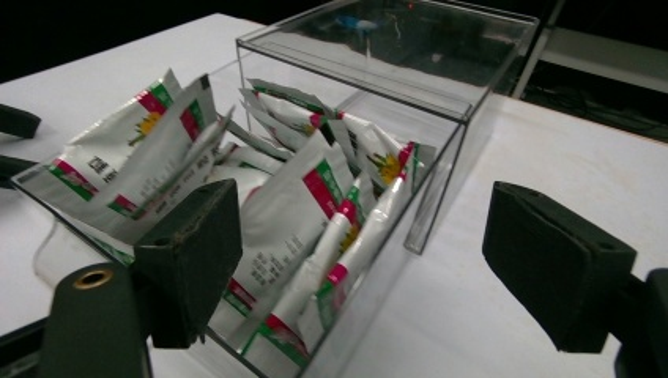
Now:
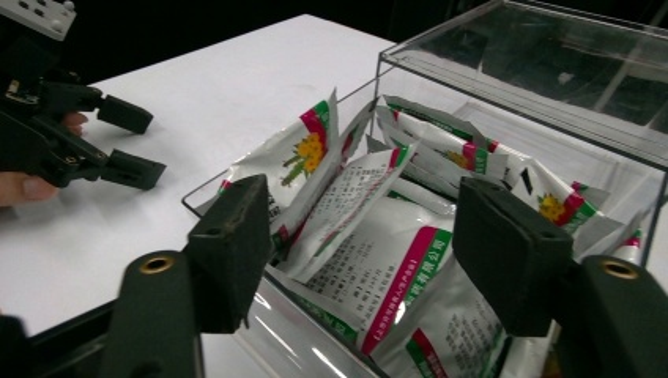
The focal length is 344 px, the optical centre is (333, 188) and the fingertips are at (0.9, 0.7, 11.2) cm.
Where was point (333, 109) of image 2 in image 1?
[172, 89]
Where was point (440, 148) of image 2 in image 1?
[297, 123]
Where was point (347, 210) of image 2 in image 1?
[184, 179]
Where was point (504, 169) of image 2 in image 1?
[349, 135]
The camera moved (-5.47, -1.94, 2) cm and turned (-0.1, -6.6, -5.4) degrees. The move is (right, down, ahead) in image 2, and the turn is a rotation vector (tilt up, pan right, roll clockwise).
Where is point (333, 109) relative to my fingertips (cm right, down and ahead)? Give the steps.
Same point in image 1: (172, 89)
Lens distortion: small
Without the rotation = (172, 89) rotated by (0.1, 6.6, 5.4) degrees = (227, 80)
Disparity in x = 227 - 333 = -106 px
Pixels from centre = 227 - 333 = -106 px
Depth = (focal length × move right - pixels from centre × move ahead) / disparity = (344 × (-5.47) - (-106) × 2) / (-106) = (-1881.68 - (-212)) / (-106) = -1669.68 / (-106) = 15.8 cm
Right of the camera = (x - centre x) × depth / focal length = (333 - 333) × 15.8 / 344 = 0.0 cm
Down from the camera = (y - centre y) × depth / focal length = (109 - 188) × 15.8 / 344 = -3.6 cm
From the fingertips = (right, down, depth) - fingertips = (0.0, -3.6, 15.8) - (0.9, 0.7, 11.2) = (-0.9, -4.3, 4.6) cm
Between the fingers? no
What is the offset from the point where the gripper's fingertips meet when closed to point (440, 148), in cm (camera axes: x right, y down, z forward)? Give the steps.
Same point in image 1: (297, 123)
Lens distortion: small
Without the rotation = (297, 123) rotated by (0.1, 6.6, 5.4) degrees = (343, 121)
Disparity in x = 343 - 440 = -97 px
Pixels from centre = 343 - 333 = 10 px
Depth = (focal length × move right - pixels from centre × move ahead) / disparity = (344 × (-5.47) - 10 × 2) / (-97) = (-1881.68 - 20) / (-97) = -1901.68 / (-97) = 19.6 cm
Right of the camera = (x - centre x) × depth / focal length = (440 - 333) × 19.6 / 344 = 6.1 cm
Down from the camera = (y - centre y) × depth / focal length = (148 - 188) × 19.6 / 344 = -2.3 cm
From the fingertips = (right, down, depth) - fingertips = (6.1, -2.3, 19.6) - (0.9, 0.7, 11.2) = (5.2, -3.0, 8.4) cm
Between the fingers? no
